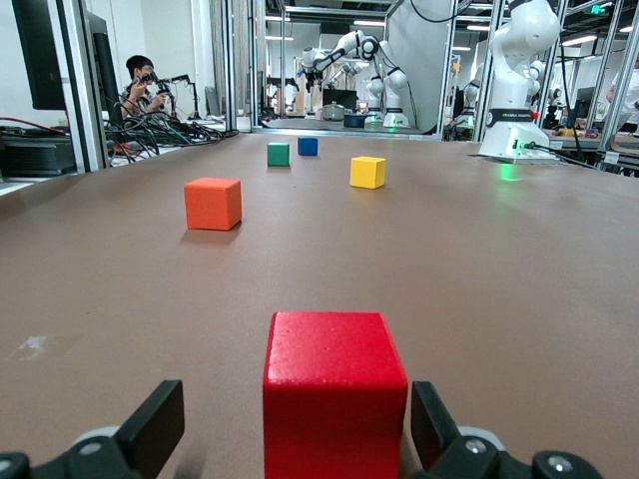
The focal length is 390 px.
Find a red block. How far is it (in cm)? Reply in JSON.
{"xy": [333, 386], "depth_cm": 12.6}
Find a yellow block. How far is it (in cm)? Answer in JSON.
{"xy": [366, 170], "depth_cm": 67.9}
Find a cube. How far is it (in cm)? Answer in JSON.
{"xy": [212, 199], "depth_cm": 41.7}
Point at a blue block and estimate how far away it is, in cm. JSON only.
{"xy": [307, 145], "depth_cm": 111.7}
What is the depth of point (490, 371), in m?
0.210
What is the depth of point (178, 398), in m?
0.145
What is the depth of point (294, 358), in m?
0.136
